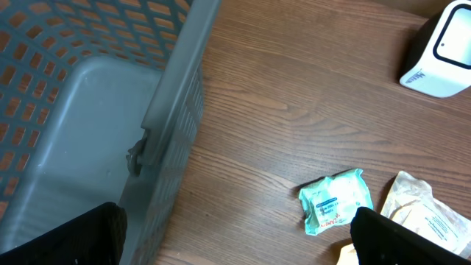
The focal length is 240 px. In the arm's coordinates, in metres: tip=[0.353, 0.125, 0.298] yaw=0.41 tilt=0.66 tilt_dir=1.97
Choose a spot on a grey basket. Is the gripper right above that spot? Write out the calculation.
Grey basket: pixel (96, 82)
Spot straight below the gripper: (233, 190)
Offset right in the image ≈ -0.233 m
Offset up in the image ≈ 0.177 m
Image right, in the arm's axes = (cos(yaw), sin(yaw)) = (cos(0.41), sin(0.41)) = (0.917, 0.399)
Image up, in the arm's axes = (-sin(yaw), cos(yaw)) = (-0.399, 0.917)
Move = offset right · image right + offset up · image up = -0.233 · (0.917, 0.399) + 0.177 · (-0.399, 0.917) = (-0.284, 0.069) m
Goal = tip + move = (0.353, 0.125) + (-0.284, 0.069) = (0.069, 0.194) m
Distance to move = √((-0.284)² + 0.069²) = 0.292 m
Lined up (within 0.02 m)? 0.292 ≥ 0.02, so no
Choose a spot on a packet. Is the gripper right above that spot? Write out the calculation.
Packet: pixel (333, 197)
Spot straight below the gripper: (233, 190)
Offset right in the image ≈ 0.153 m
Offset up in the image ≈ -0.009 m
Image right, in the arm's axes = (cos(yaw), sin(yaw)) = (cos(0.41), sin(0.41)) = (0.917, 0.399)
Image up, in the arm's axes = (-sin(yaw), cos(yaw)) = (-0.399, 0.917)
Move = offset right · image right + offset up · image up = 0.153 · (0.917, 0.399) + (-0.009) · (-0.399, 0.917) = (0.144, 0.053) m
Goal = tip + move = (0.353, 0.125) + (0.144, 0.053) = (0.497, 0.178) m
Distance to move = √(0.144² + 0.053²) = 0.153 m
Lined up (within 0.02 m)? 0.153 ≥ 0.02, so no
